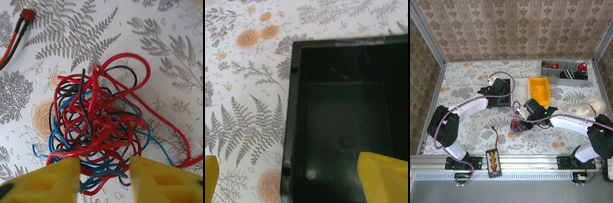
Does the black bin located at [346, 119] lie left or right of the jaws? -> Right.
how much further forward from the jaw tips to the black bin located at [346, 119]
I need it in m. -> 0.106 meters.
